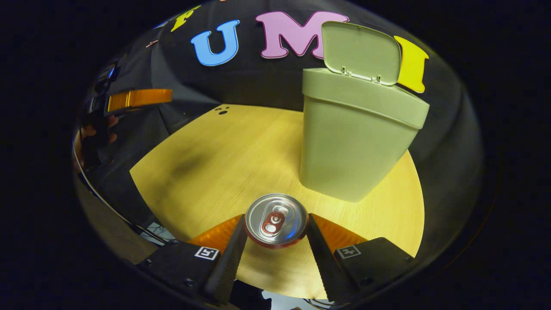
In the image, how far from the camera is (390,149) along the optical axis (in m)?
0.145

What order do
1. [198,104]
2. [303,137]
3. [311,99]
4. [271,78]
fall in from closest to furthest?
[311,99] < [303,137] < [271,78] < [198,104]

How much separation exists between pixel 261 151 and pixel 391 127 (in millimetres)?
360

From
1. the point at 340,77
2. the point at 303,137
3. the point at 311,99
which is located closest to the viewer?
the point at 340,77

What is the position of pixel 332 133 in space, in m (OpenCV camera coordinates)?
(0.083, -0.044, 0.187)

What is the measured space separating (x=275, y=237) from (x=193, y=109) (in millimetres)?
992

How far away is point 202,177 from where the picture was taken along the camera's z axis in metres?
0.356

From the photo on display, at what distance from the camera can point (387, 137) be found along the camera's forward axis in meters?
0.137

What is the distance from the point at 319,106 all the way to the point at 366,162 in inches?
4.79

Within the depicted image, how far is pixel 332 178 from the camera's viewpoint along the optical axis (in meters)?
0.253

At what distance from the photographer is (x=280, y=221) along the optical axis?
0.105m

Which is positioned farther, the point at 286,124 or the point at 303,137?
the point at 286,124

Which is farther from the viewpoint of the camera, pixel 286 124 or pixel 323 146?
pixel 286 124

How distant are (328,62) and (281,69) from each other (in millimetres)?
274

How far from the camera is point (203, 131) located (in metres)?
0.555

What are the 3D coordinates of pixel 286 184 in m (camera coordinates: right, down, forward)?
(0.025, 0.067, 0.329)

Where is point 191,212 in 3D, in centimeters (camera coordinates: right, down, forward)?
(-20.8, 14.6, 27.1)

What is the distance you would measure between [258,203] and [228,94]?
0.787 metres

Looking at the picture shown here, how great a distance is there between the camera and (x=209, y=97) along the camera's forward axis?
748 millimetres

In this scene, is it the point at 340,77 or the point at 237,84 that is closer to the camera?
the point at 340,77

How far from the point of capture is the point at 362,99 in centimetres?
12.5

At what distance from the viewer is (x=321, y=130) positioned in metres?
0.195

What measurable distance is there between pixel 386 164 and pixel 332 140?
0.332 ft
